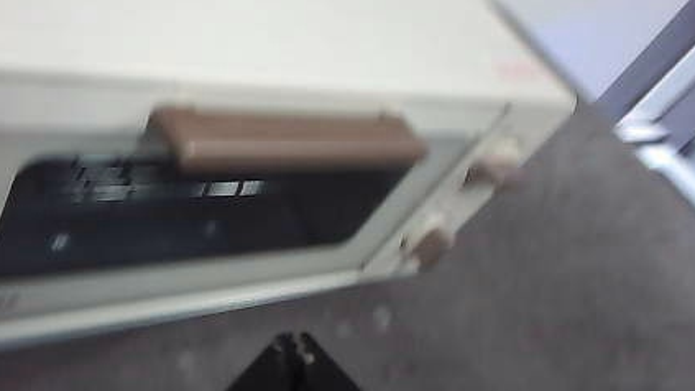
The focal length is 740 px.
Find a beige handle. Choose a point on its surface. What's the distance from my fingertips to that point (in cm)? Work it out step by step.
Where the fingertips would meet: pixel (299, 387), depth: about 12.3 cm
Beige handle: pixel (206, 140), depth: about 28.2 cm
Forward = object depth - fingertip depth = 28.2 - 12.3 = 15.9 cm
Right of the fingertips: about -3.4 cm
Down from the fingertips: about -5.5 cm
Straight-line distance = sqrt(forward^2 + right^2 + down^2) = sqrt(15.9^2 + (-3.4)^2 + (-5.5)^2) = 17.2 cm
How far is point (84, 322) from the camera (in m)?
0.40
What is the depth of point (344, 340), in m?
0.52
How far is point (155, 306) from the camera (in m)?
0.43
